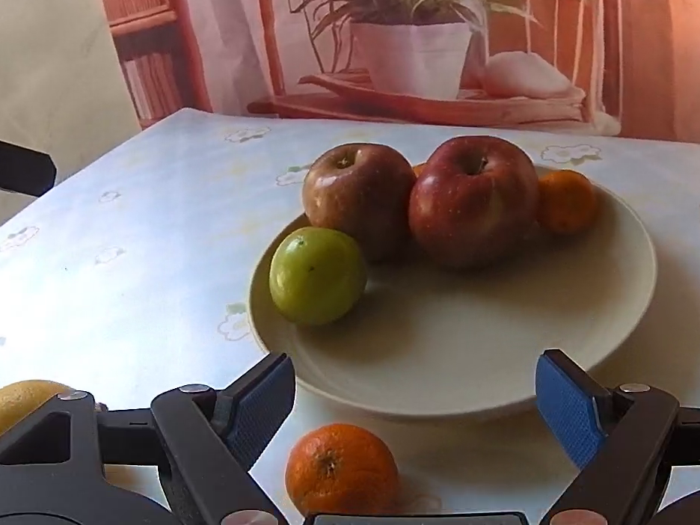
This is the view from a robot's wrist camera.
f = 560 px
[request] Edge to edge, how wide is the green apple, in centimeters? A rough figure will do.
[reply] about 5 centimetres
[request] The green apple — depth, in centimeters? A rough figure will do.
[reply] about 25 centimetres
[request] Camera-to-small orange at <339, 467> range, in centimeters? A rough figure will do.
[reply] about 17 centimetres
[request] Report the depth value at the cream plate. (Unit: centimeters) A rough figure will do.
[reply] about 25 centimetres
